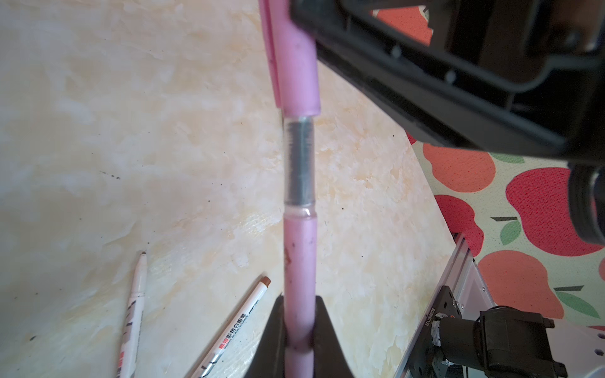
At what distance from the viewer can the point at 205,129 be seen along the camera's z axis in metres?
0.238

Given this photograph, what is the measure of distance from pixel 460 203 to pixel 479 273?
0.608 feet

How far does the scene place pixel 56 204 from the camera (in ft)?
0.509

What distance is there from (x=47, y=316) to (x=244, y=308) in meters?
0.135

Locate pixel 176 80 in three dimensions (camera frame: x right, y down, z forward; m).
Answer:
(-0.135, -0.108, 0.234)

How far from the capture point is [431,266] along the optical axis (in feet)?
1.435

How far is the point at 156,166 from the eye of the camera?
20.0 cm

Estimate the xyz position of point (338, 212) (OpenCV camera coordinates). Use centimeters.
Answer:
(6.2, 4.0, 32.3)

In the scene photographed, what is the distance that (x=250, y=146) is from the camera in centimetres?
26.6

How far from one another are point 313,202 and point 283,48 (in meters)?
0.046

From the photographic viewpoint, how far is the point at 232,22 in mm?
308

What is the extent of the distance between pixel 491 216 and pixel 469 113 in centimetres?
64.9

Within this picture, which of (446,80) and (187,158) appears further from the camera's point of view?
(187,158)

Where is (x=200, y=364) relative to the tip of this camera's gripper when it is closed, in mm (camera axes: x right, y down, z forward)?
(-80, 88, 80)

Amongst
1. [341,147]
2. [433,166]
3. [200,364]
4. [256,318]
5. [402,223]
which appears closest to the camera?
[200,364]

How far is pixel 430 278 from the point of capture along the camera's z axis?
423 millimetres

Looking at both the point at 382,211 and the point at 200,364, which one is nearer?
the point at 200,364

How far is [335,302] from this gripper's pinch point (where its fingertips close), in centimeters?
20.7

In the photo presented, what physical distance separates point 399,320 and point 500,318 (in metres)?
0.132

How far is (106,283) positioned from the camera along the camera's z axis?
6.25 inches

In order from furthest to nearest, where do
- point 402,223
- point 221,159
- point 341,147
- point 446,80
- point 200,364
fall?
point 402,223
point 341,147
point 221,159
point 200,364
point 446,80

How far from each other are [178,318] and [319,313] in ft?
0.520

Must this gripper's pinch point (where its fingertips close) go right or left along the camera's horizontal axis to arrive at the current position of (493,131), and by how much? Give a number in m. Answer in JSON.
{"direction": "right", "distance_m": 0.053}

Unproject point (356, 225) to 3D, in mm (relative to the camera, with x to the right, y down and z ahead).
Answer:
(94, 62, 340)

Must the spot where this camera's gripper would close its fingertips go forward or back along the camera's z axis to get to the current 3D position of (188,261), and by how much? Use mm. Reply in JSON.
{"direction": "forward", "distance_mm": 99}

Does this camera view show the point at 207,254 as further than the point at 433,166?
No

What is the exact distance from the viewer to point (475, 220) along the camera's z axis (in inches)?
21.74
